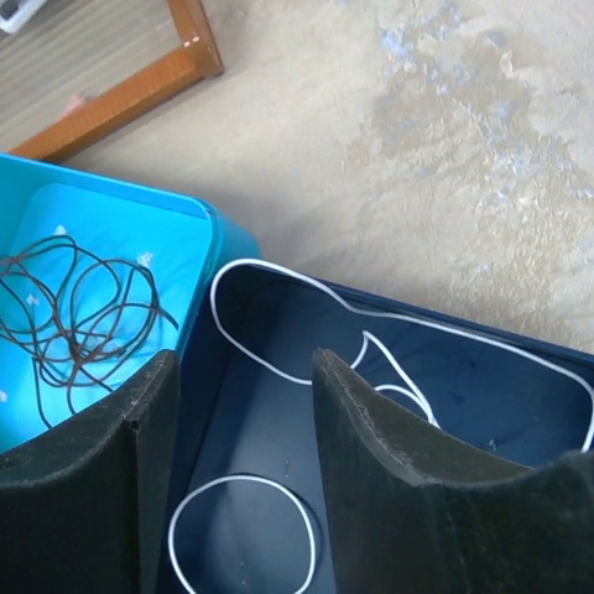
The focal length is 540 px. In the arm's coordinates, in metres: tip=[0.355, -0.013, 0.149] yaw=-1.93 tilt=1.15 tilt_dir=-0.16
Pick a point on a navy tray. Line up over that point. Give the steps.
Navy tray: at (511, 407)
Going straight down, the gripper lands at: (352, 388)
Offset right in the picture ≈ 0.073 m
Offset up in the picture ≈ -0.010 m
Picture right, in the arm's axes = (cos(yaw), sin(yaw)) = (cos(-1.93), sin(-1.93)) = (-0.352, -0.936)
Picture up, in the arm's axes = (-sin(yaw), cos(yaw)) = (0.936, -0.352)
Move = offset right × picture right + offset up × picture up = 0.073 × (-0.352, -0.936) + (-0.010) × (0.936, -0.352) = (-0.035, -0.065) m
New position = tip + move = (0.355, -0.013) + (-0.035, -0.065) = (0.320, -0.078) m
Distance to move = √((-0.035)² + (-0.065)²) = 0.074 m
Lined up already (within 0.02 m)? 0.074 ≥ 0.02, so no
